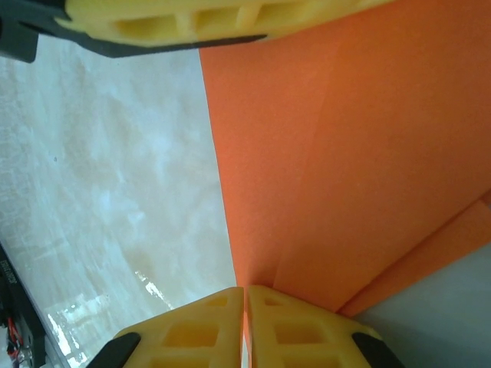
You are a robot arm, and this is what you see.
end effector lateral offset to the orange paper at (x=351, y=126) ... 2.1 centimeters right.
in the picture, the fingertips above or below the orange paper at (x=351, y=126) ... Below.
